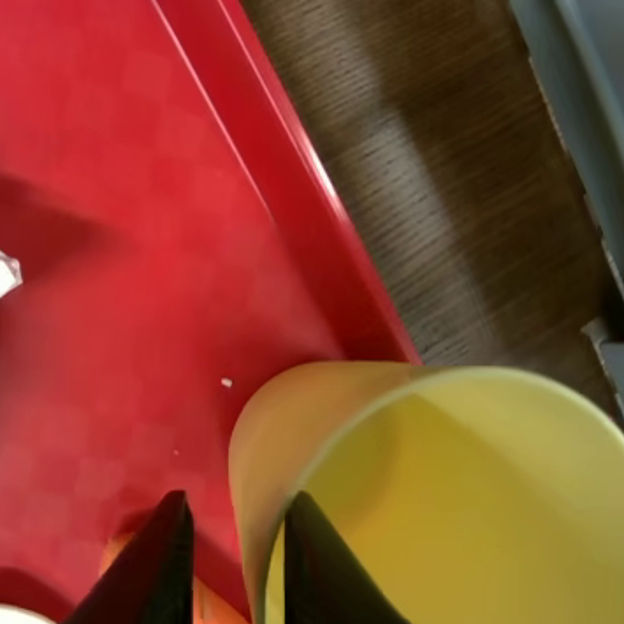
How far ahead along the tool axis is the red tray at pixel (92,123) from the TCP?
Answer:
9.1 centimetres.
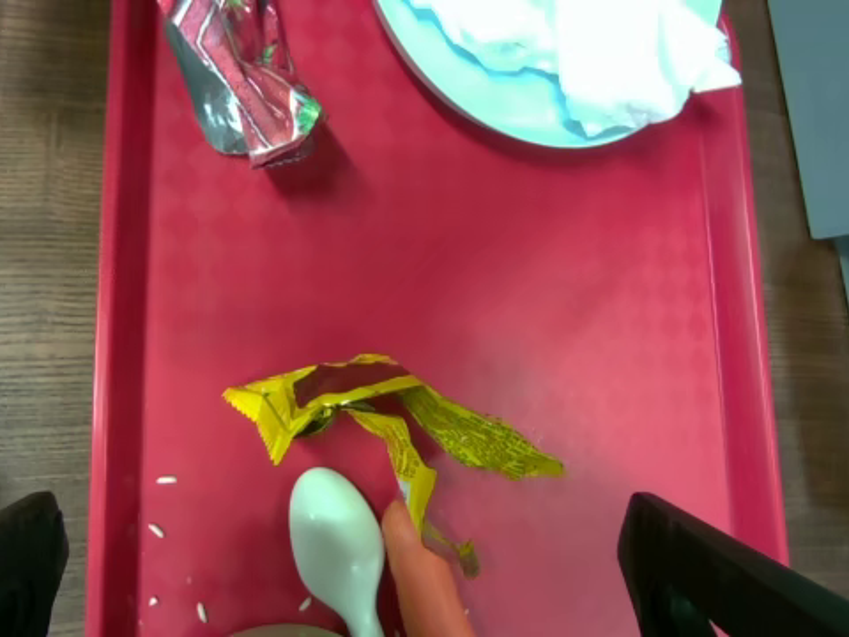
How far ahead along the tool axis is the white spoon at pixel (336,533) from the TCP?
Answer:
8.4 centimetres.
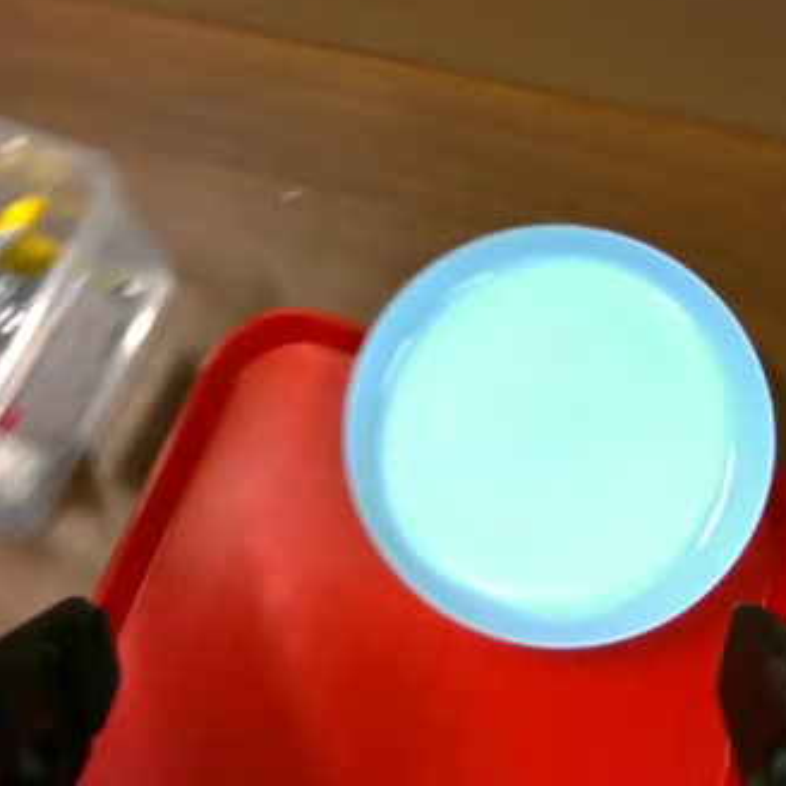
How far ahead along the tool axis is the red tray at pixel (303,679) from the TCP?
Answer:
18.7 centimetres.
